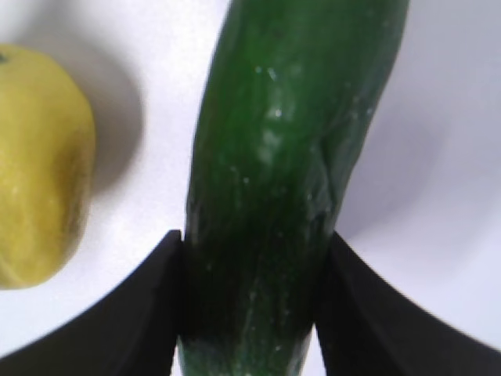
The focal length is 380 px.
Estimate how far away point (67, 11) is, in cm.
10.4
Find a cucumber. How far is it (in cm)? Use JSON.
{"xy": [301, 68], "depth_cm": 6.9}
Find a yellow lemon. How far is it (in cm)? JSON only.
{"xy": [48, 131], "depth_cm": 8.9}
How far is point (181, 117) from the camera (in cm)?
11.5
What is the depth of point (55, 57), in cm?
11.1
